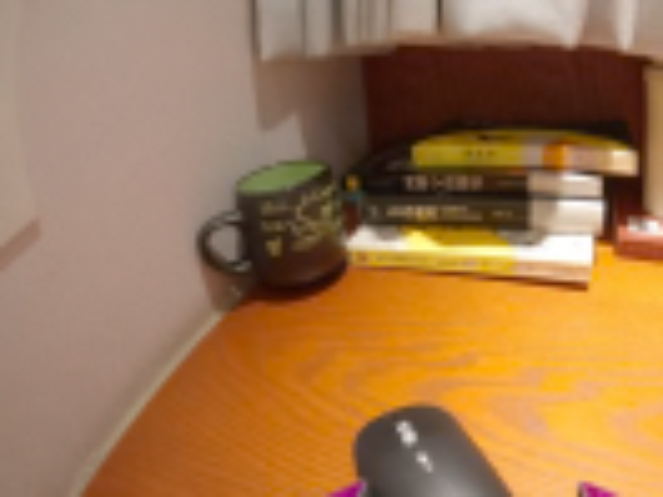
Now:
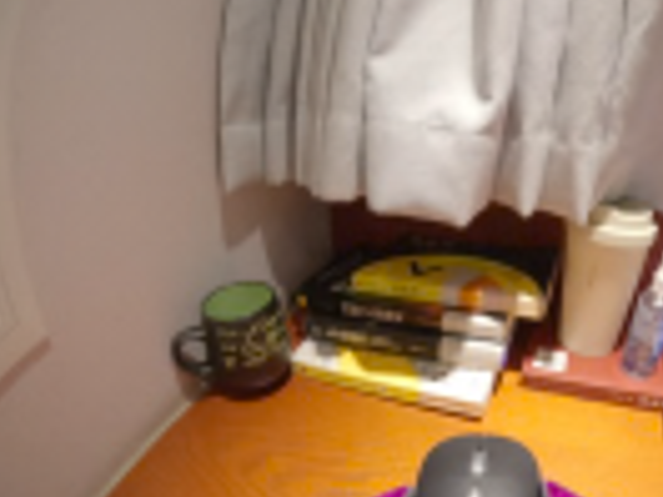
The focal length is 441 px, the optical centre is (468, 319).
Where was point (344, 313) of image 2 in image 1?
[407, 188]
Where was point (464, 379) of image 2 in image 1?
[563, 243]
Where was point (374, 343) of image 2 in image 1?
[447, 218]
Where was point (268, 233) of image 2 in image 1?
[304, 119]
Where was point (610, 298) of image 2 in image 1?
out of view
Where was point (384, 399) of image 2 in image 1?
[468, 275]
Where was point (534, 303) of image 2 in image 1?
[629, 158]
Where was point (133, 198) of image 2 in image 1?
[155, 61]
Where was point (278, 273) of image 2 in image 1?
[316, 167]
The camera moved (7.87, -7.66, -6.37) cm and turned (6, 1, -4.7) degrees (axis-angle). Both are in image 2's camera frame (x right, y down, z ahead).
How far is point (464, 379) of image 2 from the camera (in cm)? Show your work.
Same point in image 1: (563, 243)
Lens distortion: small
Without the rotation = (563, 243) rotated by (-6, -1, 4.7) degrees = (558, 298)
Disparity in x = 558 - 464 = 94 px
Pixels from centre = 558 - 468 = 90 px
Depth = (focal length · move right - pixels from centre · move ahead) / disparity = (441 · 7.87 - 90 · (-6.37)) / 94 = (3470.67 - (-573.3)) / 94 = 4043.97 / 94 = 43.0 cm
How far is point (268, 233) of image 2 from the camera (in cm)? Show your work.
Same point in image 1: (304, 119)
Lens distortion: too large to triangulate
Depth ≈ 49.3 cm
